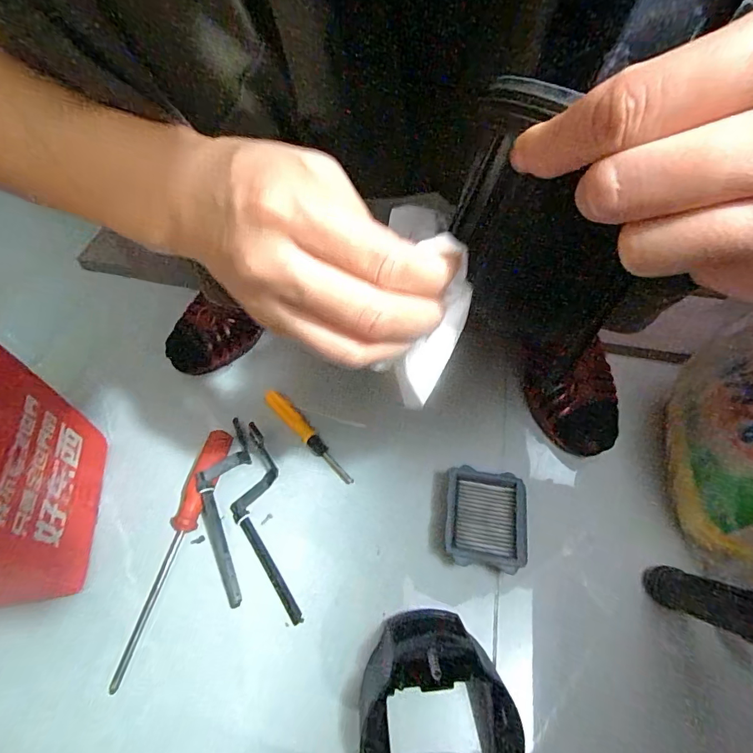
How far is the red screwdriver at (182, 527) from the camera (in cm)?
38.8
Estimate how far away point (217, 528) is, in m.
0.391
